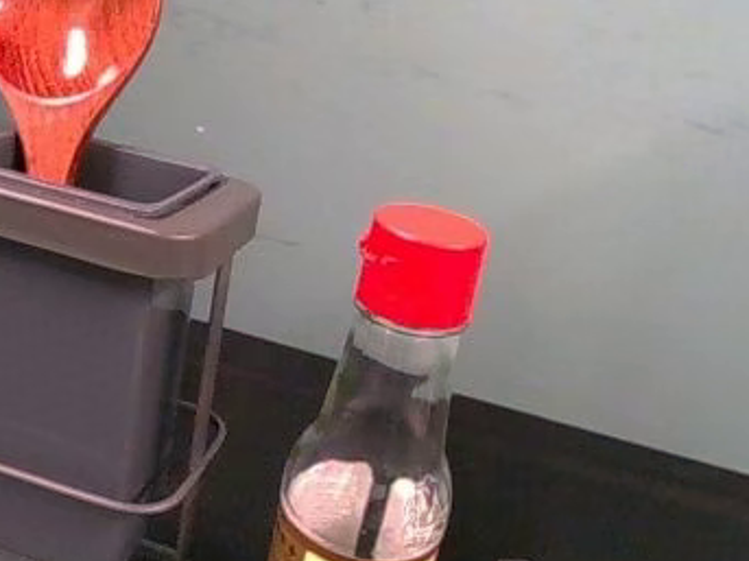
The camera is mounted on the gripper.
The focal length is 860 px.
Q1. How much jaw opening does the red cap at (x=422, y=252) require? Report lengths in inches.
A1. 1

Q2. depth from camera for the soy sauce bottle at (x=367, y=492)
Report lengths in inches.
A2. 9

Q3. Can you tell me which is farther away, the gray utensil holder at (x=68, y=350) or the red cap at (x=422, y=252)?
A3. gray utensil holder

